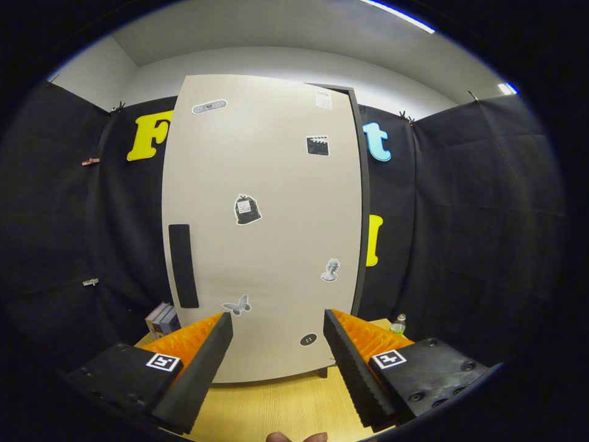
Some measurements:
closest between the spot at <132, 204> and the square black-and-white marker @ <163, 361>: The square black-and-white marker @ <163, 361>.
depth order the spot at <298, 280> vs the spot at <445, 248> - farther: The spot at <445, 248>.
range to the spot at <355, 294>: 33.9 cm.
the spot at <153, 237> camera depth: 69.4 cm.
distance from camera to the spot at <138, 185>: 66.8 cm.
